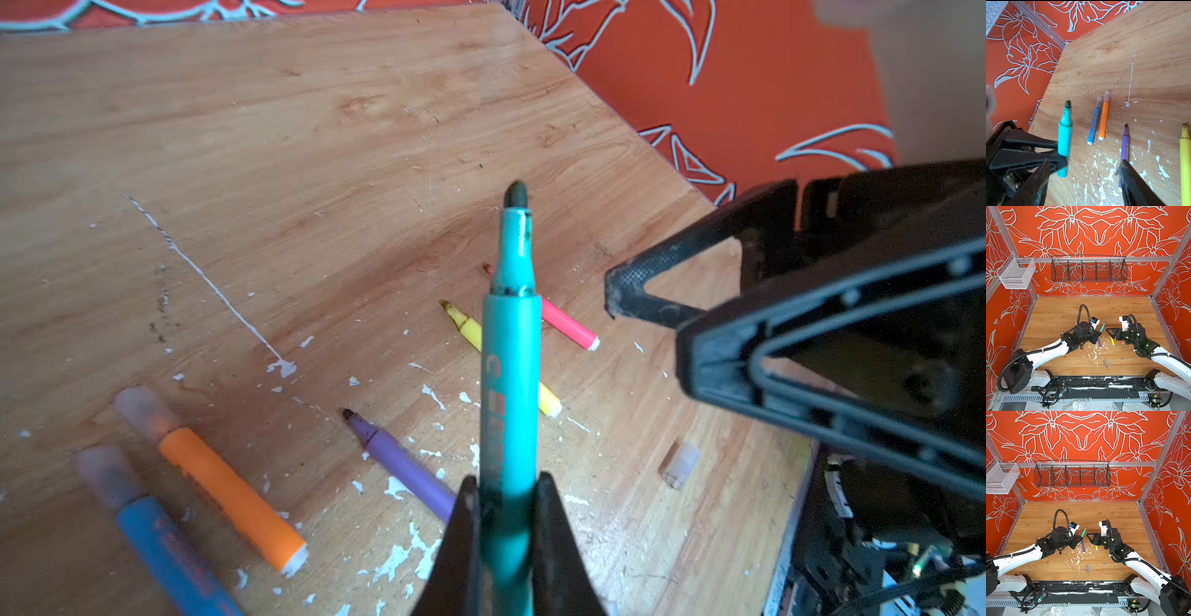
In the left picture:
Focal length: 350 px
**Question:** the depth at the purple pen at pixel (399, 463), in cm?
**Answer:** 21.8 centimeters.

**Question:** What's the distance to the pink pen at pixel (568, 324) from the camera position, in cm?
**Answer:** 30.8 centimeters.

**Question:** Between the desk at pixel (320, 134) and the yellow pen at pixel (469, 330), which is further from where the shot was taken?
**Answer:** The desk.

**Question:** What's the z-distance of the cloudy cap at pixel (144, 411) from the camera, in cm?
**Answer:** 19.4 centimeters.

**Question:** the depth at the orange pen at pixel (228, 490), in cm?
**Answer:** 18.8 centimeters.

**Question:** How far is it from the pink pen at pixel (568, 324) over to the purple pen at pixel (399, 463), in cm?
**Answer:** 17.0 centimeters.

